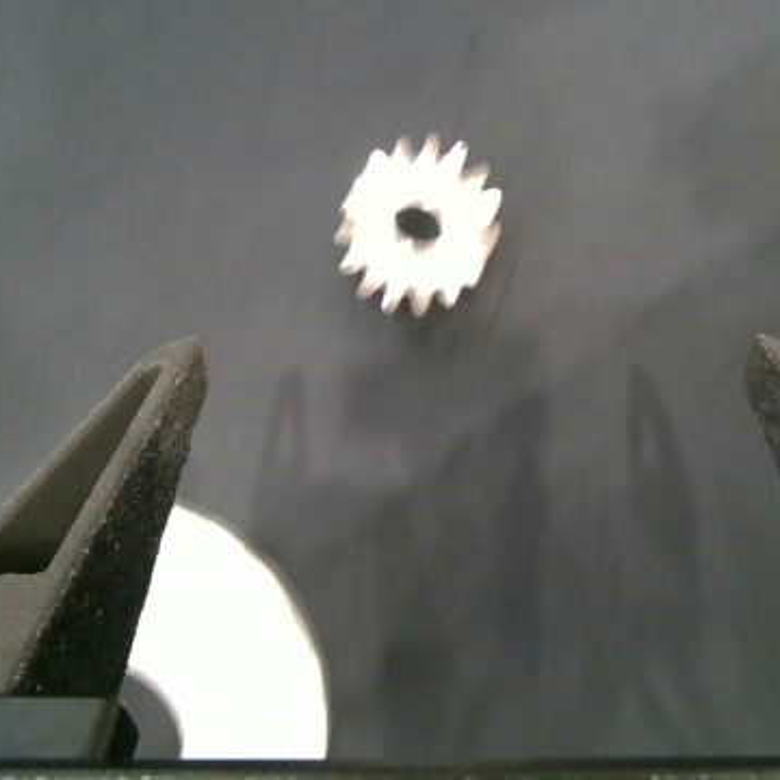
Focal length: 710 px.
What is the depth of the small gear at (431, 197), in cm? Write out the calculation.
Real size ≈ 4.7 cm
Edge pixels: (381, 299), (460, 142)
Apparent size = √((460 − 381)² + (299 − 142)²) = 176 px
Depth = focal length × real size / apparent size = 710 × 4.7 / 176 = 19.0 cm
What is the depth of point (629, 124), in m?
0.207
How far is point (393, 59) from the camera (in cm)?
21.2
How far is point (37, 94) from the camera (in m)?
0.222
